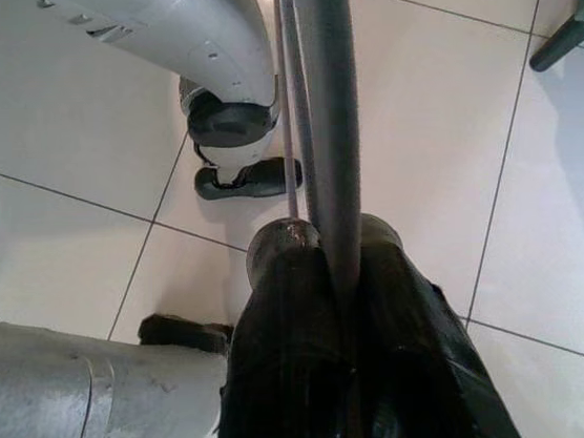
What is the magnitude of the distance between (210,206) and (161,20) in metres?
0.48

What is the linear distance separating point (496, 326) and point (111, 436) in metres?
0.61

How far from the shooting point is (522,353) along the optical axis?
2.119 ft

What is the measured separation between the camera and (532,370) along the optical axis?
0.64m

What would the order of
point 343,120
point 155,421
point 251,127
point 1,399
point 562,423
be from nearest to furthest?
point 343,120, point 1,399, point 155,421, point 251,127, point 562,423

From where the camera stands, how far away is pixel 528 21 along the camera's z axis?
0.75m

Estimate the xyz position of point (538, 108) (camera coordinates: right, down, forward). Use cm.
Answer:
(41.7, -18.7, 71.7)

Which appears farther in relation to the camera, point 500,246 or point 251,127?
point 500,246

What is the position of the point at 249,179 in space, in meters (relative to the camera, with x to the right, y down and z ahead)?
(-0.066, -0.062, 0.665)

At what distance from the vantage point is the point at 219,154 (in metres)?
0.46

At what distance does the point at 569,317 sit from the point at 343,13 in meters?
0.74

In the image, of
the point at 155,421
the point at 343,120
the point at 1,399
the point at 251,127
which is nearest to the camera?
the point at 343,120

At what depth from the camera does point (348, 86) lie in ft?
0.20

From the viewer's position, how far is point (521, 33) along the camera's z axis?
746 mm

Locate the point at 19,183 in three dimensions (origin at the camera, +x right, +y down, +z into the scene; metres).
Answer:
(-0.473, -0.062, 0.745)

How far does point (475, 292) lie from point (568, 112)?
0.34 m

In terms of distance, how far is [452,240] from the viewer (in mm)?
686

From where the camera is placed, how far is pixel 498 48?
29.25 inches

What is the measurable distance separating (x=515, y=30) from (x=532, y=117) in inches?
6.40

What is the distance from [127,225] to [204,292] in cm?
17.1

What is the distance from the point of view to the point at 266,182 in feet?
2.21

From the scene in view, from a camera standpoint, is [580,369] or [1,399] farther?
[580,369]
